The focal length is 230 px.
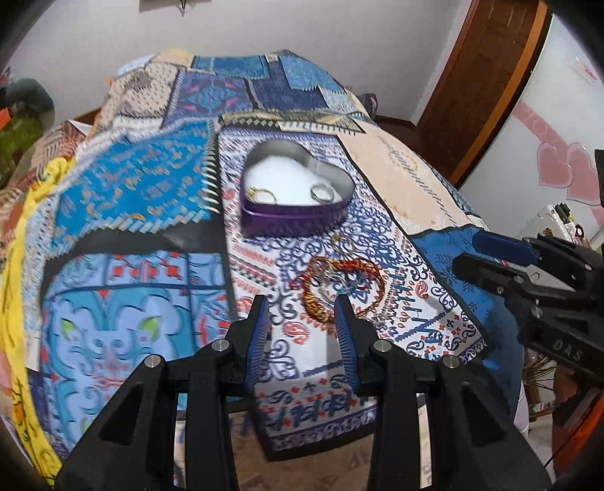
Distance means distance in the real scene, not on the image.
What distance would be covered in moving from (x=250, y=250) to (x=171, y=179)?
126mm

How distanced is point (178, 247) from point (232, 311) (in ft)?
0.212

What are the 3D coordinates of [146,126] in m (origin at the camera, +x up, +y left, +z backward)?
(0.232, 0.310, -0.341)

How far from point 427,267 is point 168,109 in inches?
21.74

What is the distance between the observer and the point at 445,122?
148.9cm

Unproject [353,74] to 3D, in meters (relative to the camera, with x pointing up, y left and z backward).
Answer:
(1.236, -0.372, -1.345)

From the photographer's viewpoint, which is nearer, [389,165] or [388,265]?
[388,265]

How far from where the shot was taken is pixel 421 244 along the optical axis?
0.685ft

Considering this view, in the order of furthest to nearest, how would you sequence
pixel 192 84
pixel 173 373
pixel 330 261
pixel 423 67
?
1. pixel 423 67
2. pixel 192 84
3. pixel 330 261
4. pixel 173 373

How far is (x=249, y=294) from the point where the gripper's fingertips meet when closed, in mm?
47

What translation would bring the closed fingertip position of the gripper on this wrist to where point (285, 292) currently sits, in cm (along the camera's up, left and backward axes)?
(0.1, 1.2, -2.4)

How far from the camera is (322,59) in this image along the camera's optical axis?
1186mm

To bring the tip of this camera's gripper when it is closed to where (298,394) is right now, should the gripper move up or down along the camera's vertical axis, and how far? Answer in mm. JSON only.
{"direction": "down", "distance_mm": 51}

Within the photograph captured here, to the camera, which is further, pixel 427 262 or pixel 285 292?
pixel 427 262

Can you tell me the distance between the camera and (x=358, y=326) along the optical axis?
9.0cm

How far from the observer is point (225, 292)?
0.156 meters

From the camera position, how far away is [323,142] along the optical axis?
294mm

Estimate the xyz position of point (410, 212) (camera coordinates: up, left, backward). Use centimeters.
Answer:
(3.5, -12.4, -24.7)

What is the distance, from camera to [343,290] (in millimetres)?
162

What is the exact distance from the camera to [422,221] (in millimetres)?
240

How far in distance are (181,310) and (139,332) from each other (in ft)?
0.112

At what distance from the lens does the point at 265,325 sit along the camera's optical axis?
10.2cm

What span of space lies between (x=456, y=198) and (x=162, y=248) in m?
0.404

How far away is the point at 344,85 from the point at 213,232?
1735 millimetres

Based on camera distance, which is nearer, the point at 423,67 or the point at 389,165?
the point at 389,165

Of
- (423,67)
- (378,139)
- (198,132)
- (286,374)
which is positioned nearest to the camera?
(286,374)

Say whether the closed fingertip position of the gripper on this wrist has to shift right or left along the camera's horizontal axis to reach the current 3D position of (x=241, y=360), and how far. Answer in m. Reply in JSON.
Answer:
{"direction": "left", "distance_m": 0.021}
